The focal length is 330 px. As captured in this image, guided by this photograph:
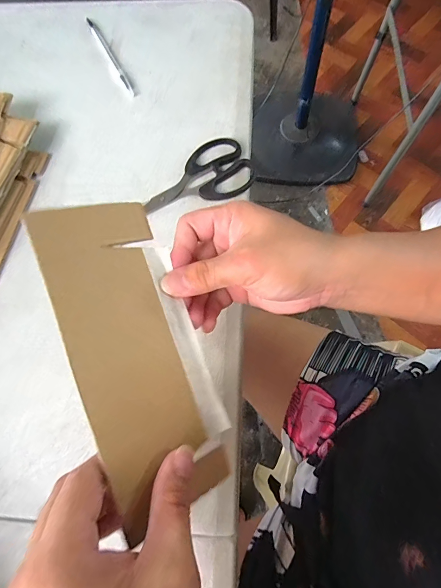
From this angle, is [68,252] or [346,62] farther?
[346,62]

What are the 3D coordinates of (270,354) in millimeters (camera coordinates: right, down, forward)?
(73, 88, 481)

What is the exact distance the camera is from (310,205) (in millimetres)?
1221

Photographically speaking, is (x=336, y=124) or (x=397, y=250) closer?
(x=397, y=250)

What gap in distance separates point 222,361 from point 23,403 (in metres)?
0.18

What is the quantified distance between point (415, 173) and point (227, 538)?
131.7 cm

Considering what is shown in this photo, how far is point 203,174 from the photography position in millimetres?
350

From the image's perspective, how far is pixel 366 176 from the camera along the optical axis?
4.110 feet

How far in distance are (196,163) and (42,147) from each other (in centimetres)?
18.1

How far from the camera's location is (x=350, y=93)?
139.3 cm

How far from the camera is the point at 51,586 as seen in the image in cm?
13.2

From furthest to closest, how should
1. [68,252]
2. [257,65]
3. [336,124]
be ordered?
[257,65] > [336,124] > [68,252]

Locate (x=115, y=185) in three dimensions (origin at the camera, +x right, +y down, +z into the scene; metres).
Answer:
(-0.111, -0.115, 0.350)

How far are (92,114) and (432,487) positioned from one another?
1.603 ft

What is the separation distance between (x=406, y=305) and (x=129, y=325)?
21.4 cm

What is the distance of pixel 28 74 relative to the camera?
41.7cm

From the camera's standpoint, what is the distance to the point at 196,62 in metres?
0.41

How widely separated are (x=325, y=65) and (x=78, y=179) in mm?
1612

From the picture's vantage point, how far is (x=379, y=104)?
1.38 metres

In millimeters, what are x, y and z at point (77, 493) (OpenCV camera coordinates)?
(-70, 97, 162)

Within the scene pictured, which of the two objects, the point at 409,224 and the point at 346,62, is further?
the point at 346,62

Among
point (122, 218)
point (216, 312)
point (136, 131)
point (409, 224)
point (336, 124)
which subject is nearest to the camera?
point (122, 218)

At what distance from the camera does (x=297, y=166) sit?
4.270ft
